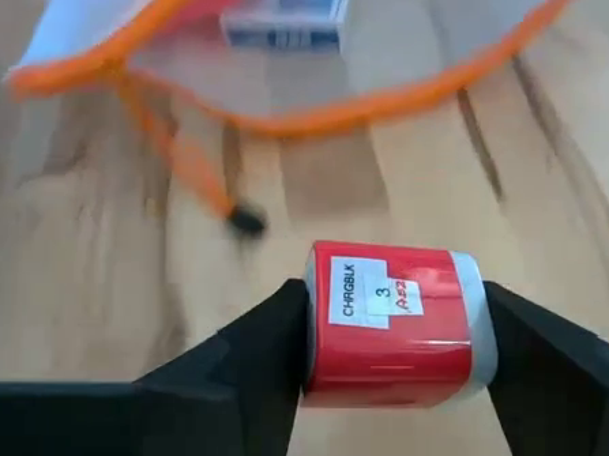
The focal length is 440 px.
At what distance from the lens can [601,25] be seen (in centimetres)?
22.4

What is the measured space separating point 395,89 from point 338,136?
40mm

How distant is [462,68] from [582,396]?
0.191 m

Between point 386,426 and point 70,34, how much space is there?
7.82 inches

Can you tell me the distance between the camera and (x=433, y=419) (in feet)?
0.487

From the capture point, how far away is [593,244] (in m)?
0.167

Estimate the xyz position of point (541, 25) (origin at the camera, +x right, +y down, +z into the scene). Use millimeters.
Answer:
(132, -113, 231)

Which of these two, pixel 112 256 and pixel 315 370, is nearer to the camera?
pixel 315 370

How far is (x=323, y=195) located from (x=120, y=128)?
11.9cm

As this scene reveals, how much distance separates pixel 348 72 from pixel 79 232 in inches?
6.04

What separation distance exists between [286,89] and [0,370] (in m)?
0.178

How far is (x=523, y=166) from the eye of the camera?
0.626 ft

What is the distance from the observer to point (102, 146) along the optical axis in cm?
23.9

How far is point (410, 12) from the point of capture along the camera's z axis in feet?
0.818

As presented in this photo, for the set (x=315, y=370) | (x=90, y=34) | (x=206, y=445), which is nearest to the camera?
(x=206, y=445)

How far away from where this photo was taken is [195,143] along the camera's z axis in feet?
0.753

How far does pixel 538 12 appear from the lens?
0.233m

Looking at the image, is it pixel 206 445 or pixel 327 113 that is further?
pixel 327 113

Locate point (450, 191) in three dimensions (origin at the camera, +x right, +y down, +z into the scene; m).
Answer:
(0.065, -0.016, 0.191)

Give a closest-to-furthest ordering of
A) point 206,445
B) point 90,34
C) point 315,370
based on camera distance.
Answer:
1. point 206,445
2. point 315,370
3. point 90,34

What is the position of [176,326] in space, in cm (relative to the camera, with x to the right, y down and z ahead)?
(-5.1, 4.0, 18.4)

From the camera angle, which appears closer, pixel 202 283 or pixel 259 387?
pixel 259 387

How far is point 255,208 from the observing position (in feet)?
0.672
